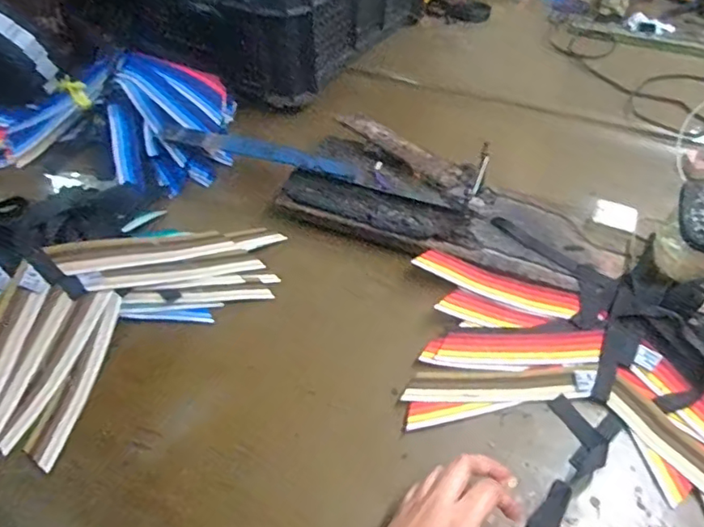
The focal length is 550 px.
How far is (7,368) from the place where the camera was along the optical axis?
21.07 inches

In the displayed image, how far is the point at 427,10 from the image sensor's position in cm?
125.1

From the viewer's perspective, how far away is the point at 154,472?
0.480 metres

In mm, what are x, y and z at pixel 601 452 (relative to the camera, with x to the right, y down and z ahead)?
(212, 160, 455)

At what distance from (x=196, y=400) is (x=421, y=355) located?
0.729 feet

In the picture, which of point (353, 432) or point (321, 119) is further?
point (321, 119)

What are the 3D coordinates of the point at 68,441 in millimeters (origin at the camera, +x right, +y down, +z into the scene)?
(-252, 160, 502)

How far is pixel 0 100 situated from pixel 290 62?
1.635 feet

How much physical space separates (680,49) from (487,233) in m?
0.812

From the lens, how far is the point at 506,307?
585 mm

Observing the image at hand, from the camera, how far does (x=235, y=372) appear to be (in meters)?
0.552

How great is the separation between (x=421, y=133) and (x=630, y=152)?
347 millimetres

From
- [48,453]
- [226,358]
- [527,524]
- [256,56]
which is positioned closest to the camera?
[527,524]

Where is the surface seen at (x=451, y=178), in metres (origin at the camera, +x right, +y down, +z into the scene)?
(0.120, -0.102, 0.651)

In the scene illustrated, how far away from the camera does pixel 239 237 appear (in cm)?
67.9

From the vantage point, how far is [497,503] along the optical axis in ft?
1.275

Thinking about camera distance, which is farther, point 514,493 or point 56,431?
point 56,431

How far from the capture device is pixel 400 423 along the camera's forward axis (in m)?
0.510

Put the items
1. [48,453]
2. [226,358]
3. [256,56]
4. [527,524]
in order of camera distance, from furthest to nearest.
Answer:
1. [256,56]
2. [226,358]
3. [48,453]
4. [527,524]

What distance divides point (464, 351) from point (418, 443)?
10.8 centimetres

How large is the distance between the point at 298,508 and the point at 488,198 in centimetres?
43.5

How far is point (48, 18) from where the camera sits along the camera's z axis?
0.944 meters
